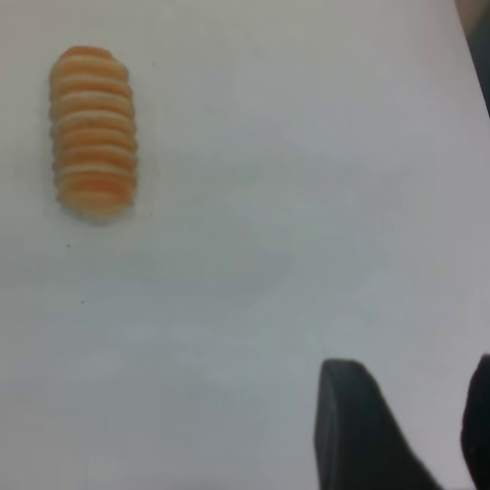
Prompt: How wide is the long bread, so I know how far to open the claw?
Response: 6.3 cm

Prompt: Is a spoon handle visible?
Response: no

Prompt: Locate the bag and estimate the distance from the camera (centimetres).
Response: no bag in view

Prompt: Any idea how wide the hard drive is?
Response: hard drive not visible

